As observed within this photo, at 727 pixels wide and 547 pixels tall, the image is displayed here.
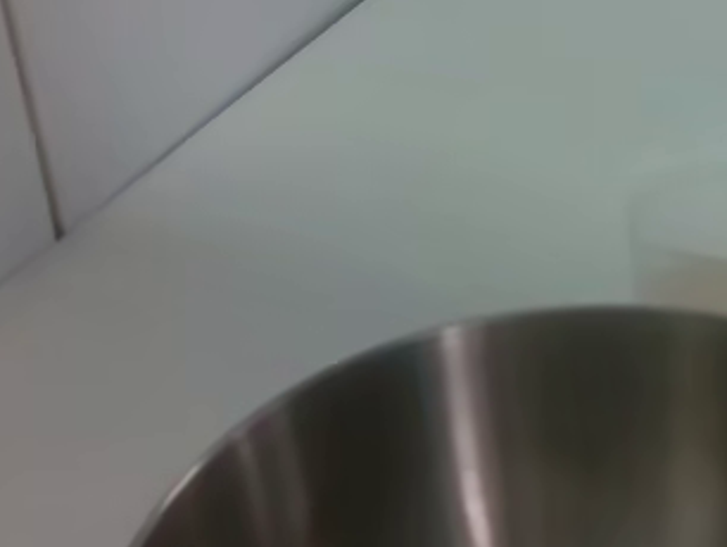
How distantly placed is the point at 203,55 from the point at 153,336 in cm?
18.1

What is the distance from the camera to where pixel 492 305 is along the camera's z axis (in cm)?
55.5

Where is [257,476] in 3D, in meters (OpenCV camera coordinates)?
(-0.026, 0.051, 0.371)

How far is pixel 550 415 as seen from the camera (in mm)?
409

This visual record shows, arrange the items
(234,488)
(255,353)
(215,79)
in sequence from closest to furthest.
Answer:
(234,488) → (255,353) → (215,79)

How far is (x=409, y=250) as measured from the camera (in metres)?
0.59

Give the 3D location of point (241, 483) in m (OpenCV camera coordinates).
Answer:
(-0.030, 0.052, 0.367)

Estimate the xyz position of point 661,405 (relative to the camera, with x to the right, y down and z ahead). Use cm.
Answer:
(8.4, 3.7, 40.4)

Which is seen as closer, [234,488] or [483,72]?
[234,488]

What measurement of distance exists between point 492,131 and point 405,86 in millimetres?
69

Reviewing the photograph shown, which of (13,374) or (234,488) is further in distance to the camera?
(13,374)

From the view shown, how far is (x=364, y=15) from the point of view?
799 mm

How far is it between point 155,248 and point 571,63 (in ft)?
0.79

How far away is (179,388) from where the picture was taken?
1.749 ft

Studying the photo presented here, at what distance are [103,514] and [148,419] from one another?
47 mm

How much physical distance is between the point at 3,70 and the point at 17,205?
0.06 metres

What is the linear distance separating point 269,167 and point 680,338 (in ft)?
0.99

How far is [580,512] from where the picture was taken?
41.1 centimetres

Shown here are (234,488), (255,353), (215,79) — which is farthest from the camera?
(215,79)

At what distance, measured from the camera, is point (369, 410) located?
0.40 m

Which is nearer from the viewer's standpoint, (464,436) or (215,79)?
(464,436)

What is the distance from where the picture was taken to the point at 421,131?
0.68 metres

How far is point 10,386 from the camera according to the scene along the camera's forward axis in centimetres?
54.4
